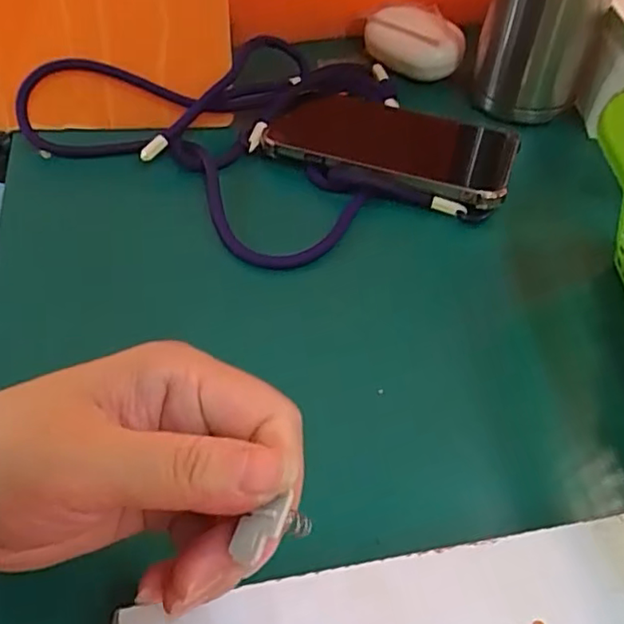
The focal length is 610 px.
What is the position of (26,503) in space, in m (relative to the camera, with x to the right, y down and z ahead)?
(-0.074, 0.049, 0.157)

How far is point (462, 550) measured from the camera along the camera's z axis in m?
0.23

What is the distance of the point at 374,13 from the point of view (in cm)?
49.5

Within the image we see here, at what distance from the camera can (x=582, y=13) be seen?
15.87 inches

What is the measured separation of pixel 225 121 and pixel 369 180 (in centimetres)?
12.2

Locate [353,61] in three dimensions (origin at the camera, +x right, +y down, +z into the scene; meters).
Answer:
(0.034, -0.204, 0.497)

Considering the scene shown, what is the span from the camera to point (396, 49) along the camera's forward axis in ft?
1.56

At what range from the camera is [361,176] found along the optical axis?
39.0cm

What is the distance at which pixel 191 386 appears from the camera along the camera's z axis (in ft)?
0.60

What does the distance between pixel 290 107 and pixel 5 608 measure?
0.35 metres

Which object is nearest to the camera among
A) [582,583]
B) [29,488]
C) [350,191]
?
[29,488]

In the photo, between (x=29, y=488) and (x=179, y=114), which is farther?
(x=179, y=114)

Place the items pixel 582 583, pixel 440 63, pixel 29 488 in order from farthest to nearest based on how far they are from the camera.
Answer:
1. pixel 440 63
2. pixel 582 583
3. pixel 29 488

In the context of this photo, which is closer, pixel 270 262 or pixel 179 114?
pixel 270 262

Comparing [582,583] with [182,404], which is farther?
[582,583]

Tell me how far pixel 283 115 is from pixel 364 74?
0.09m

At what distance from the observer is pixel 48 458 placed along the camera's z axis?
0.16 m

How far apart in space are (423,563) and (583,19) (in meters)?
0.37

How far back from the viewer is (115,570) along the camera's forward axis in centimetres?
24.7

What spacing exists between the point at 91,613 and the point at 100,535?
52 millimetres

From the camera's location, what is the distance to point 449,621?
21.7 cm

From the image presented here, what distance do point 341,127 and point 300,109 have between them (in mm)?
32

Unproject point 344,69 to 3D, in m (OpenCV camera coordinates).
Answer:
(0.026, -0.192, 0.482)
